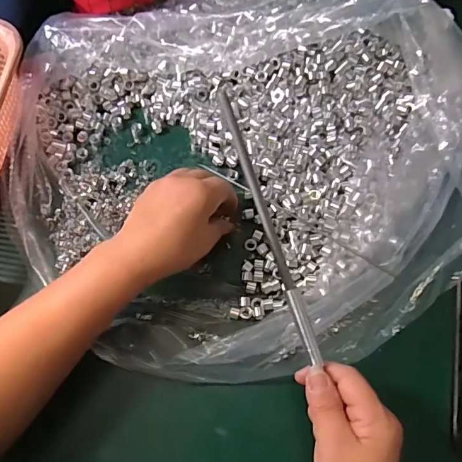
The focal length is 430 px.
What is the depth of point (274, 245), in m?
0.318
